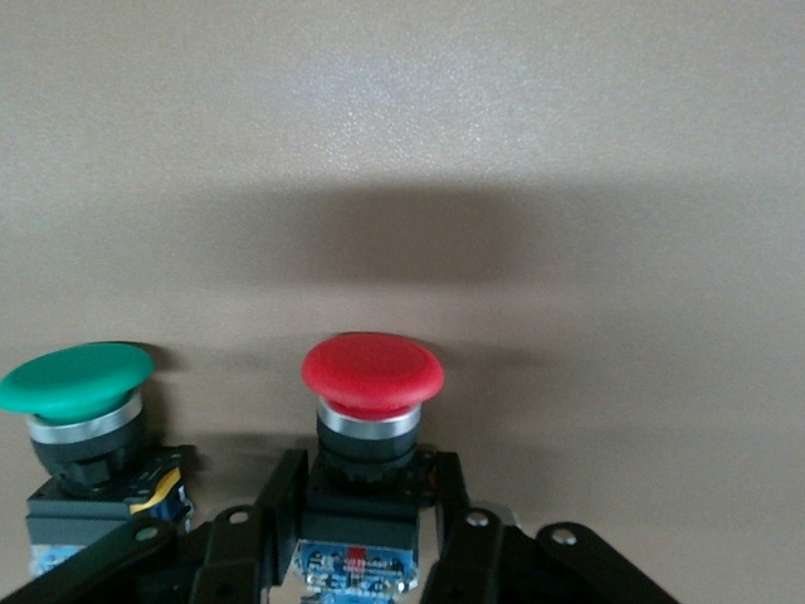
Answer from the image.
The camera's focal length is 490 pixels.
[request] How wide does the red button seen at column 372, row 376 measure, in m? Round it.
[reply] 0.04
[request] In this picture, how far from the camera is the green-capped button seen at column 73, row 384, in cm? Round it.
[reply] 13
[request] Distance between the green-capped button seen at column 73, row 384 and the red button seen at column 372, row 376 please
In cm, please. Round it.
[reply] 8
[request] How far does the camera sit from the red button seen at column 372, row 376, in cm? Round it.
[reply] 13
